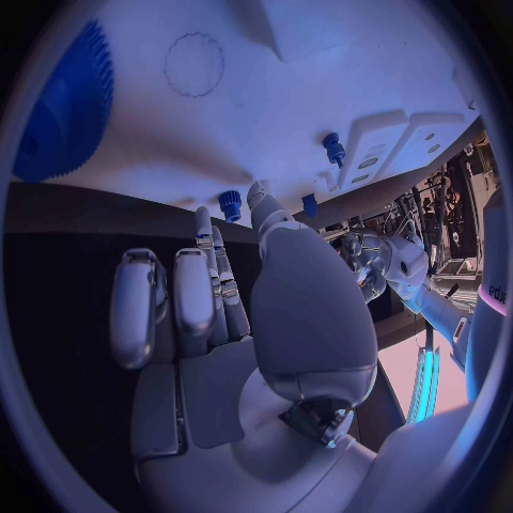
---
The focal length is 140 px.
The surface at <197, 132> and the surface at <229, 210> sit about 7.4 centimeters from each other.
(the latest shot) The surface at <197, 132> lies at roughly 6.3 centimeters from the camera.
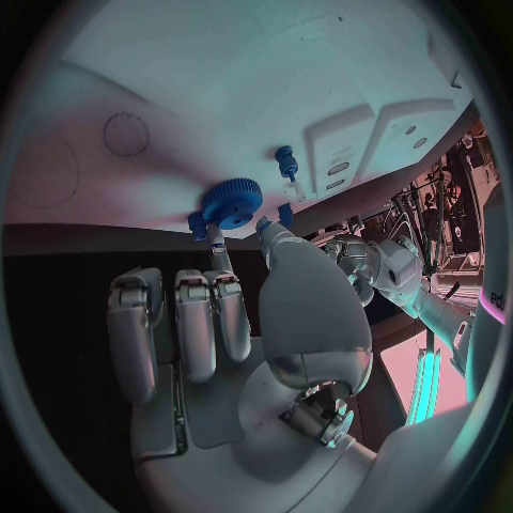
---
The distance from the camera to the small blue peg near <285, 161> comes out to 9.5 centimeters.
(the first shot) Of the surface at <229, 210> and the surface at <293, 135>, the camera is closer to the surface at <293, 135>.
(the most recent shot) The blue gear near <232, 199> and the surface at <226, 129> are 5.5 centimeters apart.
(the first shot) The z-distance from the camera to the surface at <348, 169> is 12.5 centimeters.
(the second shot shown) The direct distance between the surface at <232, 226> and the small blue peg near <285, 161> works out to 7.7 centimeters.
